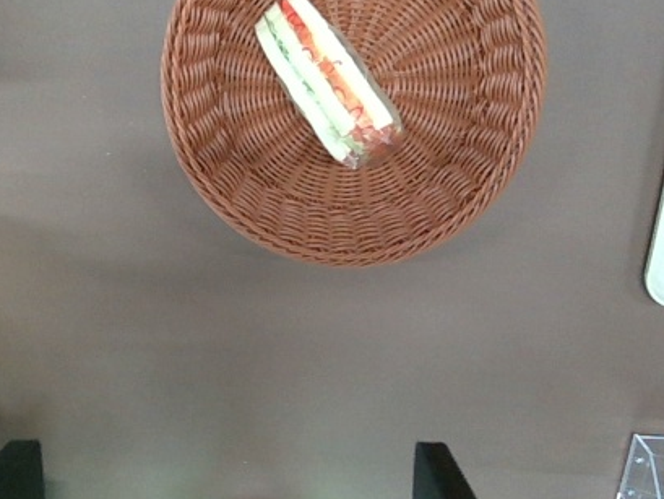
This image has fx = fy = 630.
Prompt: Horizontal and vertical move so the jaws point at the sandwich in mm?
Response: Right: 45 mm and up: 123 mm

Prompt: fingertips to the sandwich, forward component along the gripper's axis only in mm?
Response: ~301 mm

Prompt: How much farther forward along the approach axis is the round reddish-brown basket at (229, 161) than the fingertips in mm?
Response: ~396 mm

Prompt: Where is the round reddish-brown basket vertically relative to where my hand is pointing, in the wrist camera image in mm?
Response: Up: 63 mm

